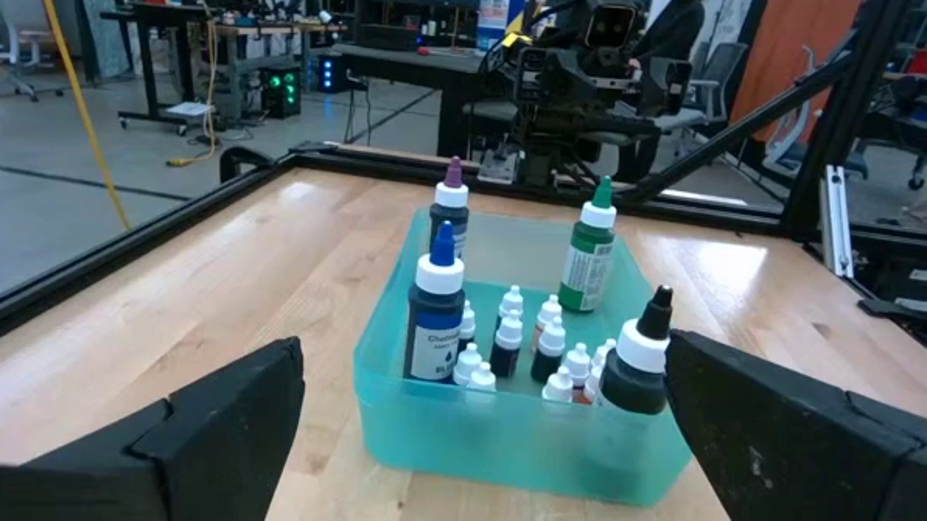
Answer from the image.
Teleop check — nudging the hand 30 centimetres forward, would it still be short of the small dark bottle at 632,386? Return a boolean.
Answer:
false
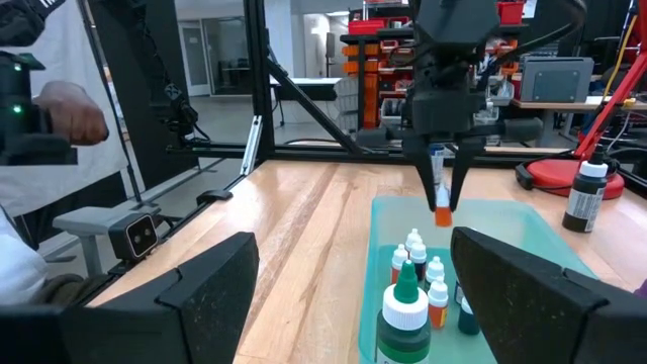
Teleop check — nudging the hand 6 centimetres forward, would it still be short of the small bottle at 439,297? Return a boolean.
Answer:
true
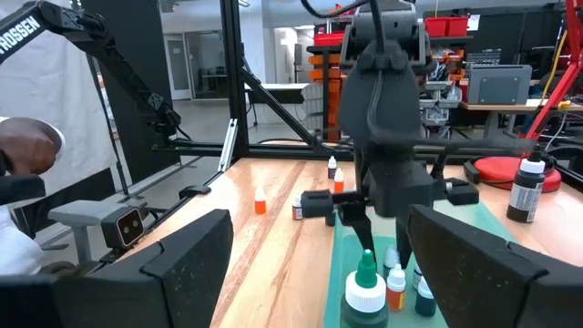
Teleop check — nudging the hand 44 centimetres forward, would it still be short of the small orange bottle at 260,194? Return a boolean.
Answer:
false
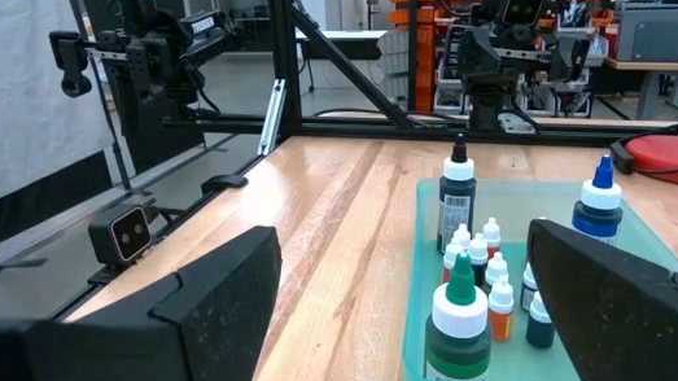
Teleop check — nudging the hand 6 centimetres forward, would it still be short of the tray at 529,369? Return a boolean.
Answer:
true
